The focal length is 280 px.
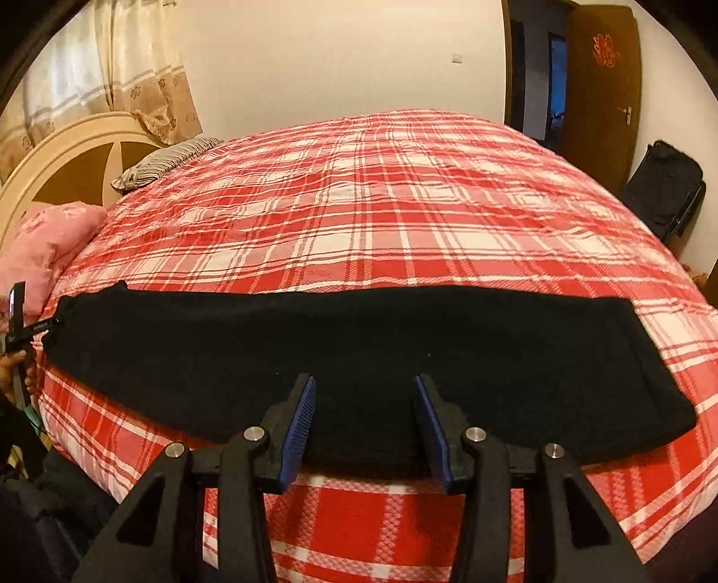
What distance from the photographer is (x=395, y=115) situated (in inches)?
45.16

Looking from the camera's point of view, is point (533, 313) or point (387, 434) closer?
point (387, 434)

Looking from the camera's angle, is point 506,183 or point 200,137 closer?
point 506,183

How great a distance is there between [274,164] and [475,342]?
71.0 centimetres

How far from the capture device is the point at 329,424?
145 millimetres

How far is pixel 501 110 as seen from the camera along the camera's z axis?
5.565 ft

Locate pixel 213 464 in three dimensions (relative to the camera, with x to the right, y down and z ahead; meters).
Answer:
(-0.046, 0.048, 0.066)

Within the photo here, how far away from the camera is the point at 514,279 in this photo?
0.710 feet

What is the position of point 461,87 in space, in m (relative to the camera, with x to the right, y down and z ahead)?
(0.817, -1.805, 1.600)

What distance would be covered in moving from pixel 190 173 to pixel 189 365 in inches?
36.89

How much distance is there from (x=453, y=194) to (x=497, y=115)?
224.4 cm

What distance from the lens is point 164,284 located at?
0.326m

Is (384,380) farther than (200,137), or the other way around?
(200,137)

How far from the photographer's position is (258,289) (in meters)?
0.280

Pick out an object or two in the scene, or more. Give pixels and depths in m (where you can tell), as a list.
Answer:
- wooden door (601,90)
- cream headboard (59,153)
- black bag (664,189)
- bed (382,215): 0.356 m
- black pants (314,341): 0.193 m

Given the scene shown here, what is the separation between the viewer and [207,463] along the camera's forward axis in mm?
66

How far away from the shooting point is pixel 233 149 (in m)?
0.987

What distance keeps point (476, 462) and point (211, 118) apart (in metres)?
2.397
